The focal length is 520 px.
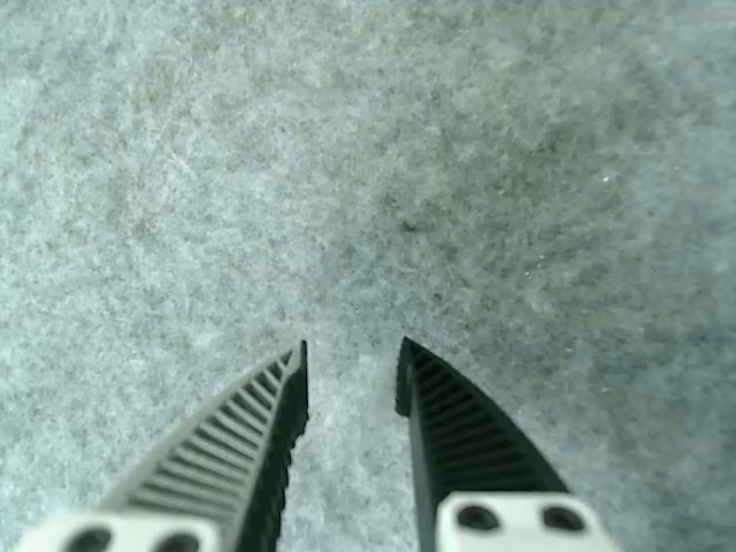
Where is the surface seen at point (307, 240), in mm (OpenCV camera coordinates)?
(-17, -10, 150)

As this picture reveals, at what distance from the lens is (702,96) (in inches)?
4.83

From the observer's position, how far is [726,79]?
121 mm

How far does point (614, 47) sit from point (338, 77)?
7.0 centimetres

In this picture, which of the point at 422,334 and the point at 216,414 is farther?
the point at 422,334

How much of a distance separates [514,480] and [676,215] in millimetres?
82

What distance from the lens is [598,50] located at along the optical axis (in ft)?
0.418

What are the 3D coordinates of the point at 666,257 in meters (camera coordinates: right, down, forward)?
(0.073, -0.005, 0.126)

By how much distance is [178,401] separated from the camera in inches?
6.46

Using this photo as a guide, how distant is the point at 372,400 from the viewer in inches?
5.80

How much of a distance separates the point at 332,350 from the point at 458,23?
0.309 ft

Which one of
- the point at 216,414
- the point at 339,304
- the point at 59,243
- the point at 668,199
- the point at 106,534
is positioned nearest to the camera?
the point at 106,534

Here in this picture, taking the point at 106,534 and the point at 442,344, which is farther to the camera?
the point at 442,344

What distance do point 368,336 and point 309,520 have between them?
5.8cm

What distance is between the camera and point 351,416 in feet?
0.489

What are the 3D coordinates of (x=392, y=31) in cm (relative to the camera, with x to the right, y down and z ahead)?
(0.7, -6.5, 13.9)

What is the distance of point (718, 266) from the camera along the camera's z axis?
0.124 metres

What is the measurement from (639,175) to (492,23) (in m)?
0.053

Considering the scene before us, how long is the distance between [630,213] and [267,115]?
101mm

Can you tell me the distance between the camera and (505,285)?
13.6 cm

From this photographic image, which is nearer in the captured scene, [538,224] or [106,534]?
[106,534]

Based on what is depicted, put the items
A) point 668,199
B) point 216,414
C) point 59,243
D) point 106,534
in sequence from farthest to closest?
1. point 59,243
2. point 668,199
3. point 216,414
4. point 106,534

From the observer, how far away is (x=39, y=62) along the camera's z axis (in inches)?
6.66
